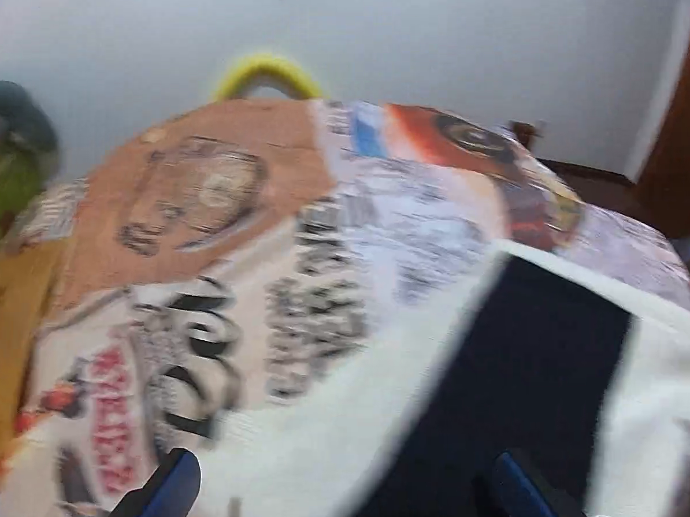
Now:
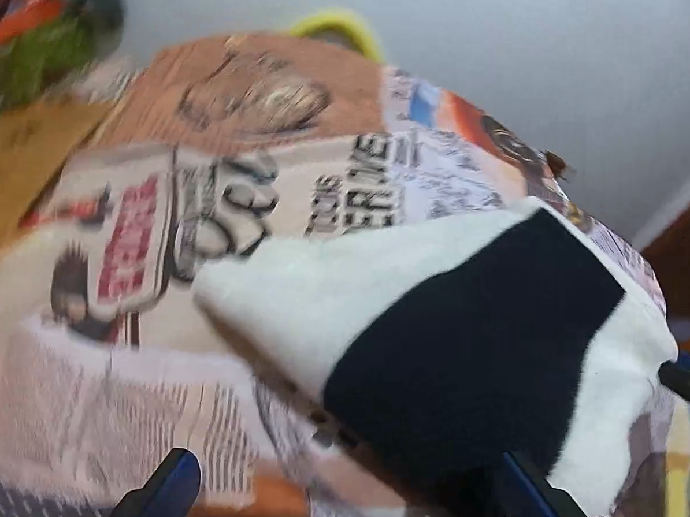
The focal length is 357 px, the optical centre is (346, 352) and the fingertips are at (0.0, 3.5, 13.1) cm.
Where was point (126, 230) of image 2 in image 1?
[105, 411]
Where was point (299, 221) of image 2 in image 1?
[266, 354]
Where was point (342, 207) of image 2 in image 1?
[306, 317]
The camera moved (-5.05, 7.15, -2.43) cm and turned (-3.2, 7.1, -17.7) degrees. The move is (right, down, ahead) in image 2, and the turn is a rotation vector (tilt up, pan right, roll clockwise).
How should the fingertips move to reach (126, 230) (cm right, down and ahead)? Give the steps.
Match in image 1: (105, 411)
Lens distortion: too large to triangulate
Depth ≈ 25.1 cm
Right of the camera ≈ -18.9 cm
Down from the camera ≈ -10.5 cm
From the fingertips = (right, down, depth) - fingertips = (-18.9, -10.5, 25.1) - (0.0, 3.5, 13.1) = (-18.9, -14.0, 12.0) cm
Between the fingers? no
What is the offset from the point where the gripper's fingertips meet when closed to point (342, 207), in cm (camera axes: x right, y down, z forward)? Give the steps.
Match in image 1: (306, 317)
Lens distortion: too large to triangulate
Depth ≈ 29.4 cm
Right of the camera ≈ -0.4 cm
Down from the camera ≈ -12.7 cm
From the fingertips = (right, down, depth) - fingertips = (-0.4, -12.7, 29.4) - (0.0, 3.5, 13.1) = (-0.4, -16.2, 16.3) cm
Between the fingers? no
